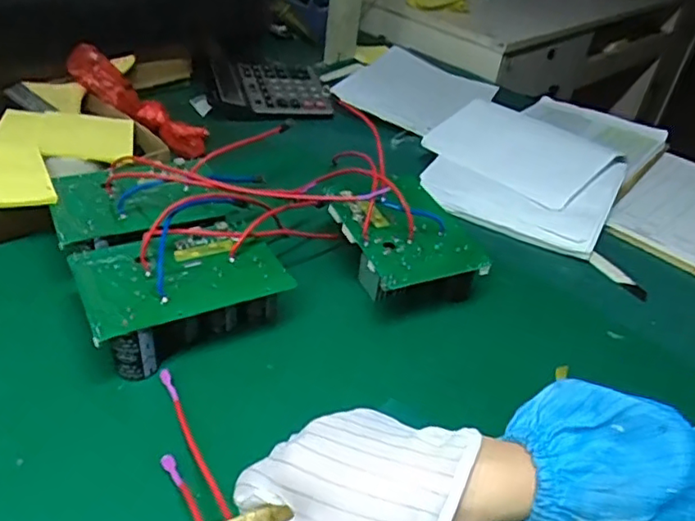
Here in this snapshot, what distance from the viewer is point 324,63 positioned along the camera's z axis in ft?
3.64

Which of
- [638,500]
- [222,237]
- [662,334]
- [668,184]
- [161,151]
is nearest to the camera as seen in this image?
[638,500]

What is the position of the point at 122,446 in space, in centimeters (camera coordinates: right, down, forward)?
(-18.0, 14.9, 48.6)

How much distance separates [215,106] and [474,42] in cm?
52.5

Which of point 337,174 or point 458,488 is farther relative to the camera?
point 337,174

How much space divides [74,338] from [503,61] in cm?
92.7

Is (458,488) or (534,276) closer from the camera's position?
(458,488)

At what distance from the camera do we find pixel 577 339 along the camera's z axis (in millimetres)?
582

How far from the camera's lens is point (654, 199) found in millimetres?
789

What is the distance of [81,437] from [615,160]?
65.7 centimetres

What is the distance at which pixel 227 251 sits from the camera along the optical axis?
53.5 centimetres

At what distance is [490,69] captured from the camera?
1.15 meters

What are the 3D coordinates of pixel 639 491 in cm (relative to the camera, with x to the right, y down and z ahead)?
(13.3, 10.5, 27.7)

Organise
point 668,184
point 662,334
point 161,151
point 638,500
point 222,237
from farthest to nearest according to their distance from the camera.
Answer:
point 668,184
point 161,151
point 662,334
point 222,237
point 638,500

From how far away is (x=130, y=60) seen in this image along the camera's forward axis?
84.0 centimetres

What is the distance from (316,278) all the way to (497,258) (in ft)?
0.66

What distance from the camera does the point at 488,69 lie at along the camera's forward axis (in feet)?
3.78

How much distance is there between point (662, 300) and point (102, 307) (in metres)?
0.54

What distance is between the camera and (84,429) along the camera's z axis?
48.5cm

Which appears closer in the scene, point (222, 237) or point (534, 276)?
point (222, 237)

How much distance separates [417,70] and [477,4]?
0.46 metres

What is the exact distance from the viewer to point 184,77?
3.064ft

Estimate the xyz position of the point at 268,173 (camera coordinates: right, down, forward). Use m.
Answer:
(-0.106, -0.117, 0.812)
